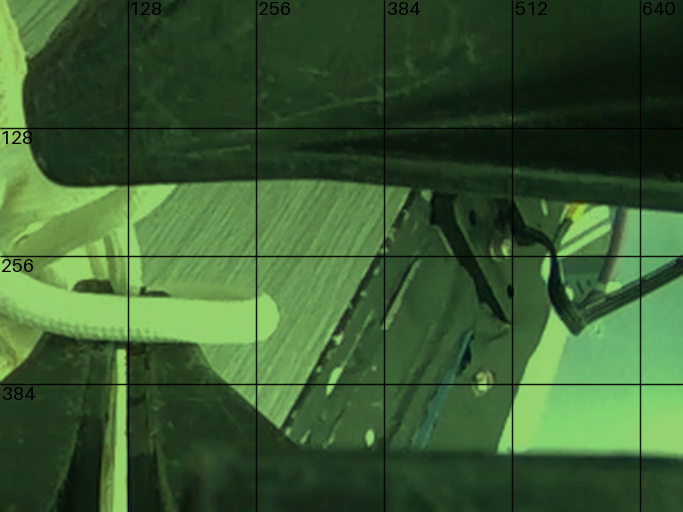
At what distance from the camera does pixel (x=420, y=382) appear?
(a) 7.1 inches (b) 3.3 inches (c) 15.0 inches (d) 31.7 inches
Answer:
c
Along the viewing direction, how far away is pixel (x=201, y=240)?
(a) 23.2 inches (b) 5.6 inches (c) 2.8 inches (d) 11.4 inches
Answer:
d
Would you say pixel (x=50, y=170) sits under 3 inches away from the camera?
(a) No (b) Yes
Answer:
a
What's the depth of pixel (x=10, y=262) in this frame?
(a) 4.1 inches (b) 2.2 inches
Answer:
a
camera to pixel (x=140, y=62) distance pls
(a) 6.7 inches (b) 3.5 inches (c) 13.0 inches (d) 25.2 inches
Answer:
b
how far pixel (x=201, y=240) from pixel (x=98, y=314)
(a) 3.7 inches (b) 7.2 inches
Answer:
b
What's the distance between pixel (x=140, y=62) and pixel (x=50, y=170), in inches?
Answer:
0.6 inches.
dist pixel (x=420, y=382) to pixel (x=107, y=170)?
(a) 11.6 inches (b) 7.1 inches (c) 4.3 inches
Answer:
a
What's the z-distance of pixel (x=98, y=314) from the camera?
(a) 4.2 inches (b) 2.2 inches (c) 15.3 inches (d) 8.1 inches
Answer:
a
